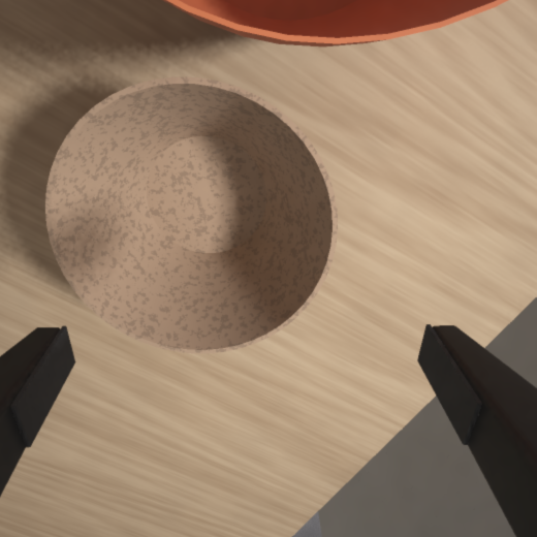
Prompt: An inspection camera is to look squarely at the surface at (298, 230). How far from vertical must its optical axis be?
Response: 66°

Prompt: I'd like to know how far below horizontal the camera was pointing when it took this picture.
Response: 64°

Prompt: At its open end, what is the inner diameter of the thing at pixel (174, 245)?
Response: 14 cm

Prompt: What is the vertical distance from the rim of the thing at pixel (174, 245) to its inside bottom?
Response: 7 cm

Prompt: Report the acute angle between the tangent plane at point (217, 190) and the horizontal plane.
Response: 0°

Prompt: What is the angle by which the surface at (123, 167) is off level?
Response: 66°

